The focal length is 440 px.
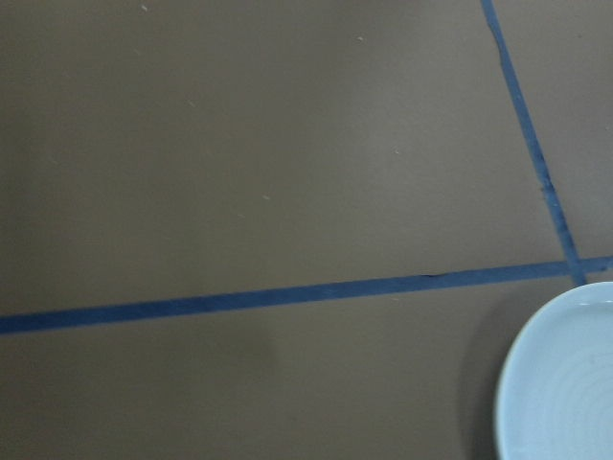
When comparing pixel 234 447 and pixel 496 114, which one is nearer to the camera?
pixel 234 447

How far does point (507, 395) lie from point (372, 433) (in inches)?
3.25

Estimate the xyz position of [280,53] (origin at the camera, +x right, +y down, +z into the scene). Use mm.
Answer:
(-19, -130, 324)

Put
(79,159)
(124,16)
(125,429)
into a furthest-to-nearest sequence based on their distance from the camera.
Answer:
(124,16) > (79,159) > (125,429)

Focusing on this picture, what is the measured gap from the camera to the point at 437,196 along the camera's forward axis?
304mm

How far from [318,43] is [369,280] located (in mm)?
181

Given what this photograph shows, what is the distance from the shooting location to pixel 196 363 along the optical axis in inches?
9.89

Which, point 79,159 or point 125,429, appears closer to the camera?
point 125,429

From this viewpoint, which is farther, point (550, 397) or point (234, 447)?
point (550, 397)

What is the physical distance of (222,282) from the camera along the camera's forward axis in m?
0.27

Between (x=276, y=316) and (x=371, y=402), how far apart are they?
73mm

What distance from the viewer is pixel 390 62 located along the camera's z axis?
0.33 m

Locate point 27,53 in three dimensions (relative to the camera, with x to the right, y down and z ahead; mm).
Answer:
(-189, -121, 299)

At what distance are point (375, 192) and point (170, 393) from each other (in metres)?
0.18

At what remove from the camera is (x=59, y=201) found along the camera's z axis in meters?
0.27

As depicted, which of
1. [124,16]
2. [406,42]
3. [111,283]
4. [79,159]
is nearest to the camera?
[111,283]

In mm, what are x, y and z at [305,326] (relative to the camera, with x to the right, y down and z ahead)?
(-1, 56, 264)

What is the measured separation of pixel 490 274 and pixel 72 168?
27.6 cm

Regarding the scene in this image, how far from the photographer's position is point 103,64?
303mm

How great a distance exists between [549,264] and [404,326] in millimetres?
112

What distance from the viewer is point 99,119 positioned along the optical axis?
291mm

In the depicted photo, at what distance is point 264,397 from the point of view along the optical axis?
0.25 meters

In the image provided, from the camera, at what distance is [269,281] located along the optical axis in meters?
0.27
